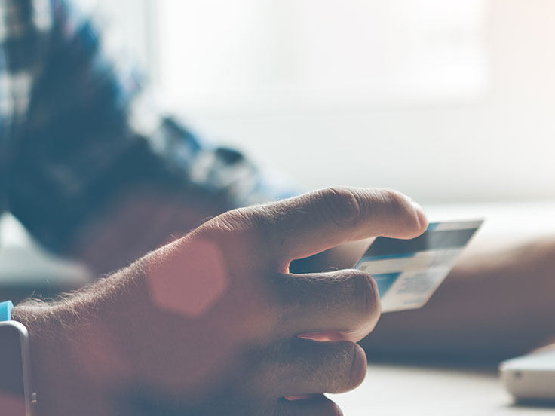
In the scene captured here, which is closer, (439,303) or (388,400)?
(388,400)

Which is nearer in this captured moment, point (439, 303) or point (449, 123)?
point (439, 303)

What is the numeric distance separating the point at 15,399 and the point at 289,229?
169 millimetres

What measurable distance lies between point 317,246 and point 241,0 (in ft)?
3.90

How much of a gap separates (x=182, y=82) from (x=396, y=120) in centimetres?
41

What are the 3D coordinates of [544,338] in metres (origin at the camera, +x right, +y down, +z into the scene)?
(0.23, 0.11, 0.81)

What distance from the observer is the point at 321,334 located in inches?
20.4

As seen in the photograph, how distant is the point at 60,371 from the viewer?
20.7 inches

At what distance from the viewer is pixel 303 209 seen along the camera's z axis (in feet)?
1.61

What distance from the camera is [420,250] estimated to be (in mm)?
548

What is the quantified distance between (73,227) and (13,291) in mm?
296

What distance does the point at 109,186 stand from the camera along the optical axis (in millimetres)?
1125

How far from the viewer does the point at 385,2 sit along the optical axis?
1500mm

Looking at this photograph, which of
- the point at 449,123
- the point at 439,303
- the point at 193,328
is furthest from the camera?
the point at 449,123

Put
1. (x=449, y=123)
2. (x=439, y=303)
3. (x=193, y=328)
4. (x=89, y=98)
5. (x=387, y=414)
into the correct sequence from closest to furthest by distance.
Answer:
(x=193, y=328) → (x=387, y=414) → (x=439, y=303) → (x=89, y=98) → (x=449, y=123)

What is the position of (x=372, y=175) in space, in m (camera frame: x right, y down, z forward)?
(0.15, -0.05, 1.49)

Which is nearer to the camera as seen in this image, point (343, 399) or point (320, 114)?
point (343, 399)

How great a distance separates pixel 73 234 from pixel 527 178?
2.19ft

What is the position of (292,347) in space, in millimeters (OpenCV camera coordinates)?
(8, 73, 504)

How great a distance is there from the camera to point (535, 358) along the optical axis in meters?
0.68

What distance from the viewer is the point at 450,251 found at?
57cm

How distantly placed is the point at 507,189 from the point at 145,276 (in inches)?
39.2

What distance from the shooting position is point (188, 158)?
43.9 inches
